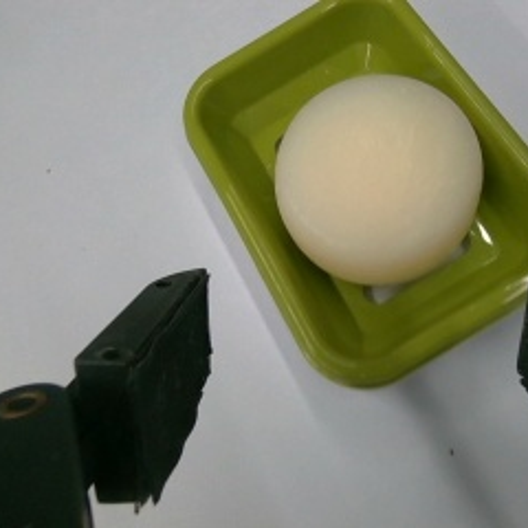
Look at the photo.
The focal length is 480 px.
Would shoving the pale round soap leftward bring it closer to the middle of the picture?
yes
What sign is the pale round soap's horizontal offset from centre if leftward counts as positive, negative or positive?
negative
